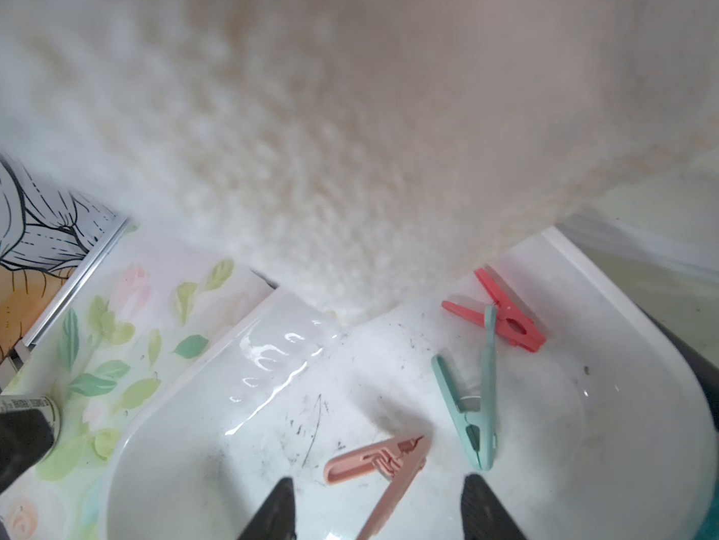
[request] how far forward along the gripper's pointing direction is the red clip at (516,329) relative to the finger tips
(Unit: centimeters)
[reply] 10 centimeters
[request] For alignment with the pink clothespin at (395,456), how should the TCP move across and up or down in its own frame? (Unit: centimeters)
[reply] right 1 centimeter and down 7 centimeters
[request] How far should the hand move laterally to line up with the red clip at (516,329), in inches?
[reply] right 3 inches
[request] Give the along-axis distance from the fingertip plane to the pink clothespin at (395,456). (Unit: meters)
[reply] 0.07 meters
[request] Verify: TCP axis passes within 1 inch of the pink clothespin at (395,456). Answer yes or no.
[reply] no
